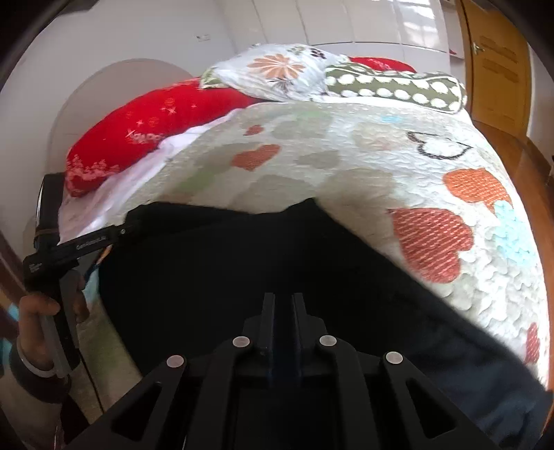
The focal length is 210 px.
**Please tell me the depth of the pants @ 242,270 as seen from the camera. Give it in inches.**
It's 7 inches away.

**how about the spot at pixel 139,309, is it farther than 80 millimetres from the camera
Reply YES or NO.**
YES

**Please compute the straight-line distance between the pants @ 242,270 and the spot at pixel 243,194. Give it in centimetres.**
14 centimetres or so.

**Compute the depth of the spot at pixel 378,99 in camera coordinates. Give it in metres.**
Roughly 0.42 metres.

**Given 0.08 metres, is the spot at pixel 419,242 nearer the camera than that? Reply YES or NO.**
NO

